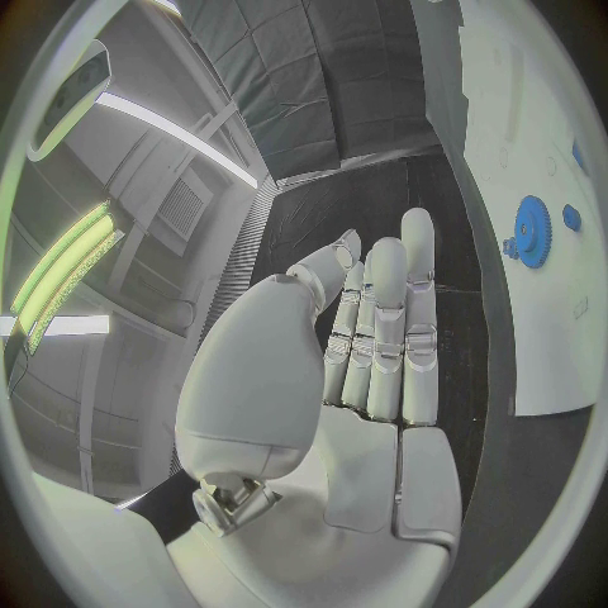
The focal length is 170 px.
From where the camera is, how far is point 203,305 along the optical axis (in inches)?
53.20

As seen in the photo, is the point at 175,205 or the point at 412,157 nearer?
the point at 412,157

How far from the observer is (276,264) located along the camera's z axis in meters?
1.047

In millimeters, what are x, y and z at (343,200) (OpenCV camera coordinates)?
(223, -518, 982)

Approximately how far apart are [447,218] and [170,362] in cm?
212.5

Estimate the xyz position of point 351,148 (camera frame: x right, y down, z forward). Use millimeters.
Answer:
(302, -869, 991)

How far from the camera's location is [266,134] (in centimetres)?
96.8

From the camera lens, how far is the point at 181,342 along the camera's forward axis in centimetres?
128.4

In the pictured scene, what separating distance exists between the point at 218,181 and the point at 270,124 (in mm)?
1210

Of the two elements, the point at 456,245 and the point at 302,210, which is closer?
the point at 456,245

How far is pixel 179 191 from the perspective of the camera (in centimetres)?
131.7

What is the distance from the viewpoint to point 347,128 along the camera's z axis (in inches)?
34.51

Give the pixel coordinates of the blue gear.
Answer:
(532, 231)

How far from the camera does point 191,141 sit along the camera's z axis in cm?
93.9

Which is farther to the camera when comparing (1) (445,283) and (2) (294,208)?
(2) (294,208)

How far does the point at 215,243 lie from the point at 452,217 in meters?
1.916

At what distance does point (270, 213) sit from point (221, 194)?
97.7cm

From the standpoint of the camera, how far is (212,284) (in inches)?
56.34
